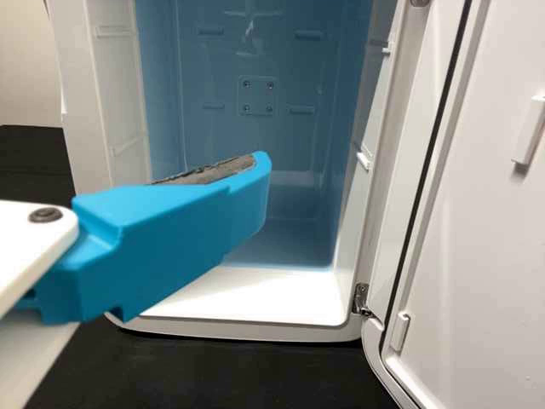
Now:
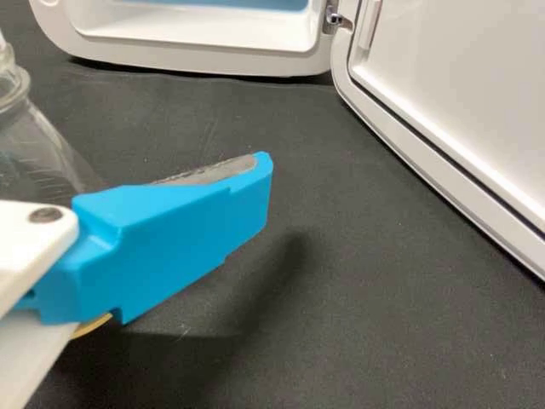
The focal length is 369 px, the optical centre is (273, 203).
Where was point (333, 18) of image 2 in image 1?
[362, 311]
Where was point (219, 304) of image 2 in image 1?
out of view
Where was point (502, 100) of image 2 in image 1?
out of view
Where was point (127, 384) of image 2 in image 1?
out of view
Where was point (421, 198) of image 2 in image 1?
out of view
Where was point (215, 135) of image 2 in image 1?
out of view
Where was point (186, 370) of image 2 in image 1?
out of view
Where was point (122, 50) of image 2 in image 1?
[169, 323]
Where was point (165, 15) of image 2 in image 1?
[208, 280]
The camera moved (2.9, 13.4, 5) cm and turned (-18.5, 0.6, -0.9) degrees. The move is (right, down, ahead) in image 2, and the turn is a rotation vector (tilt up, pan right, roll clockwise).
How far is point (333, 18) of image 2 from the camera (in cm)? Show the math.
Match in image 1: (362, 311)
Lens distortion: small
Corrected for the turn = (362, 311) rotated by (18.5, -0.6, 0.9) degrees = (354, 190)
Disparity in y = 190 − 18 = 172 px
Pixels from centre = 190 − 203 = -13 px
Depth = (focal length × move down − pixels from centre × move ahead) ÷ disparity = (369 × 13.4 − (-13) × 5) ÷ 172 = (4944.6 − (-65)) ÷ 172 = 5009.6 ÷ 172 = 29.1 cm
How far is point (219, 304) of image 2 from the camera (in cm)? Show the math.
Match in image 1: out of view, so can't triangulate
Depth ≈ 18.0 cm
